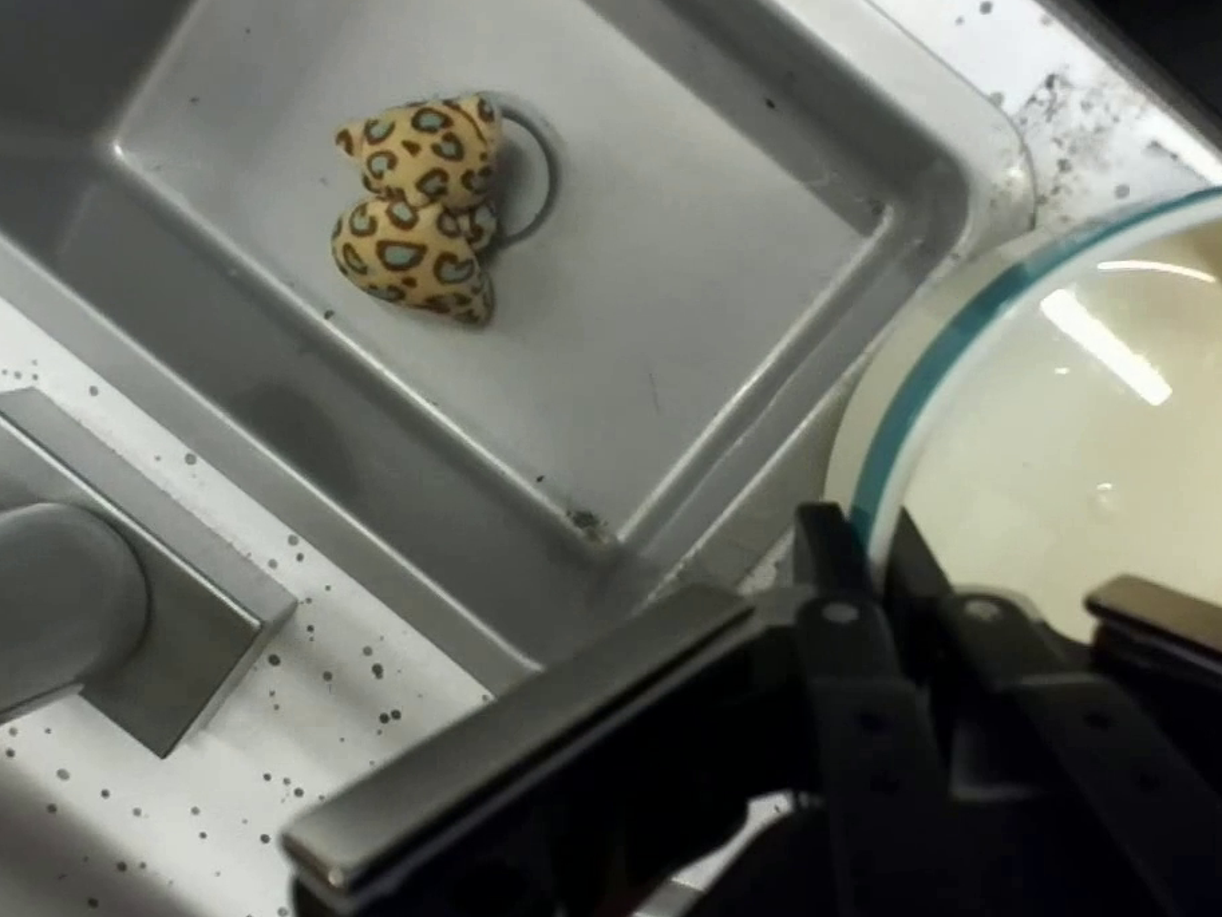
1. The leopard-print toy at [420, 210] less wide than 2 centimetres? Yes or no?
no
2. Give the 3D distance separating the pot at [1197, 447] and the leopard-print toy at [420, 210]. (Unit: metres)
around 0.214 metres
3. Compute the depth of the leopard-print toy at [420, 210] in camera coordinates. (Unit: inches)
around 11.3 inches
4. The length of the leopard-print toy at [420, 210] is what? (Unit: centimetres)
around 6.0 centimetres
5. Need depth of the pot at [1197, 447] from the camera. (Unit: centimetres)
around 20.3 centimetres
